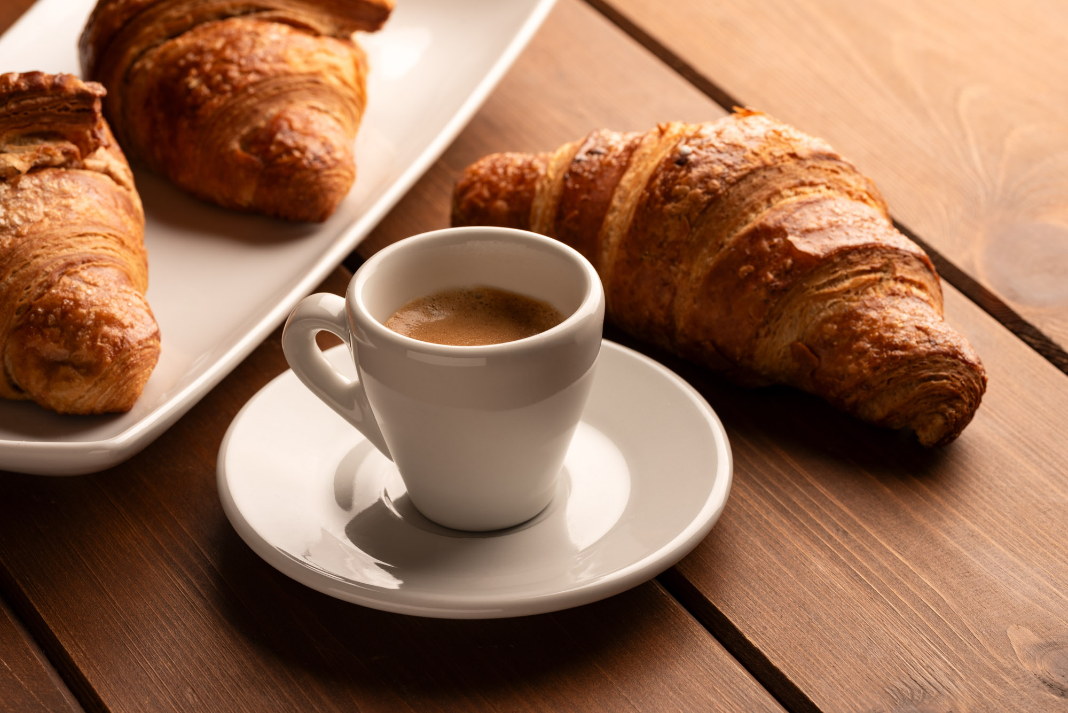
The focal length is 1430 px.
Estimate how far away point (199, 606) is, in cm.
33.8
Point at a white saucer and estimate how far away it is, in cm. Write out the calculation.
Pixel: (500, 572)
Edge pixels: (226, 512), (726, 491)
Apparent size = sqrt((726 - 226)^2 + (512 - 491)^2) = 500 px
True size: about 11.9 cm
Depth = focal length * true size / apparent size = 1430 * 11.9 / 500 = 34.0 cm
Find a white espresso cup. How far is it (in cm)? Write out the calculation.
Pixel: (452, 391)
Edge pixels: (368, 259), (554, 490)
Apparent size = sqrt((554 - 368)^2 + (490 - 259)^2) = 297 px
True size: about 6.9 cm
Depth = focal length * true size / apparent size = 1430 * 6.9 / 297 = 33.2 cm
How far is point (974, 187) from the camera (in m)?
0.487
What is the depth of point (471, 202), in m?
0.439
